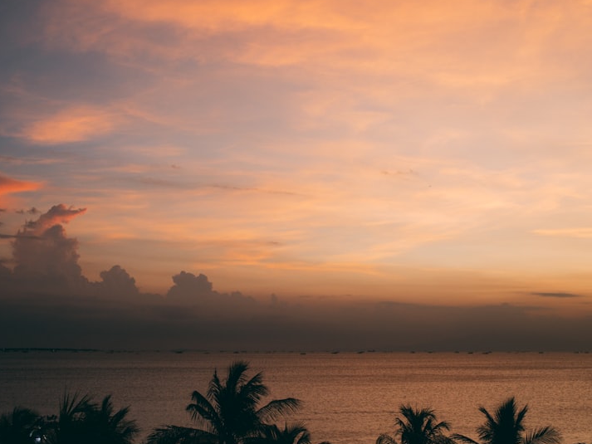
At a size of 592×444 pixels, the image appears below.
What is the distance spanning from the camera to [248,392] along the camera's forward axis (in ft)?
92.4

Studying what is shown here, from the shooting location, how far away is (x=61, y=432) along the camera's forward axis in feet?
62.0

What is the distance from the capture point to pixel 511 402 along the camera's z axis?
32.9 meters

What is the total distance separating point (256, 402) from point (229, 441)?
6.63 ft

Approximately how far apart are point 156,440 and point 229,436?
3034 millimetres

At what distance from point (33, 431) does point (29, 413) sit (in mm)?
1762

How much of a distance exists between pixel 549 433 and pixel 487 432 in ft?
9.37

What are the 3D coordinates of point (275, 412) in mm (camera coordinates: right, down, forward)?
(-900, 8210, 29379)

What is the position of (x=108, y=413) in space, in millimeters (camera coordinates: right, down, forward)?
(-6172, 6324, 22180)

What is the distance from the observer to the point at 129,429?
24700mm

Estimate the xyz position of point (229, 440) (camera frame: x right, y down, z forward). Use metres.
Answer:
(-2.70, 8.88, 27.55)

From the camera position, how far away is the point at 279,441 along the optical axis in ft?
88.6

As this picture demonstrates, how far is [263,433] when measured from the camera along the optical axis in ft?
91.8

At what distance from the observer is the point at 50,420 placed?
94.3ft

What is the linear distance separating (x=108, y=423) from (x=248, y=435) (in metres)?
8.35

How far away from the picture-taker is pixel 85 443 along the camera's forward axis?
18908mm

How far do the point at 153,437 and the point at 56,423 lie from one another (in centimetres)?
708

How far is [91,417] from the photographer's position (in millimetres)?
19824
